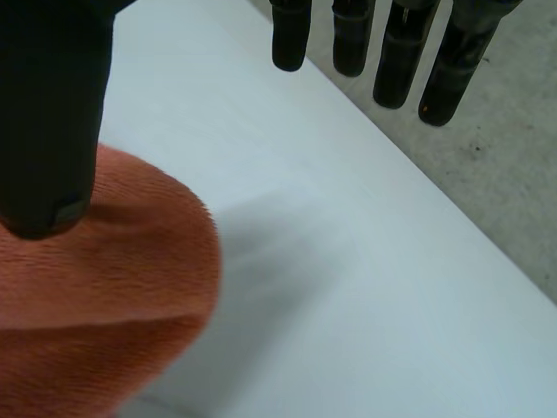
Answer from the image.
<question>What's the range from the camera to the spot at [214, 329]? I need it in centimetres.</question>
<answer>Roughly 22.6 cm from the viewpoint.</answer>
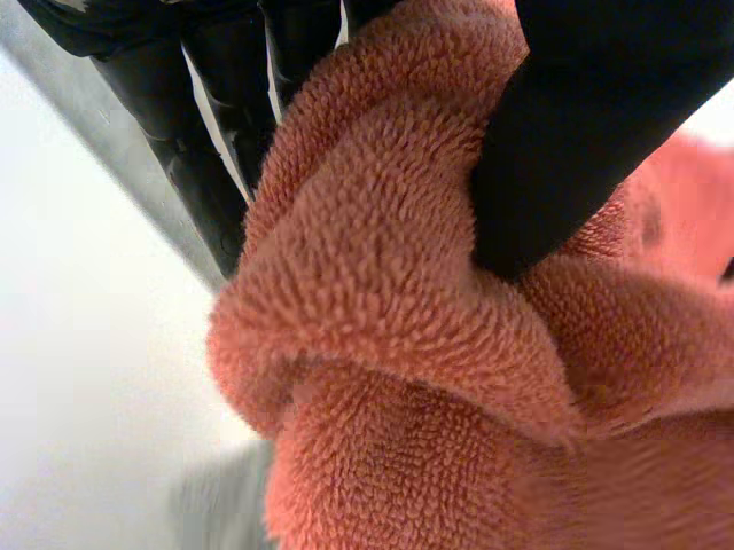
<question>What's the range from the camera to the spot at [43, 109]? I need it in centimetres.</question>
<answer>Roughly 43.6 cm from the viewpoint.</answer>
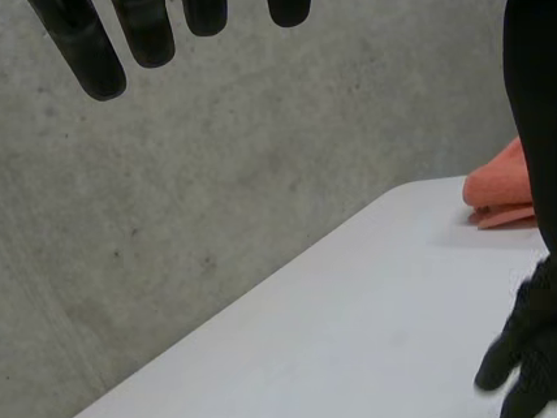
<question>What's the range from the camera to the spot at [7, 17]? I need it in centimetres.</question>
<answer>Roughly 63.3 cm from the viewpoint.</answer>
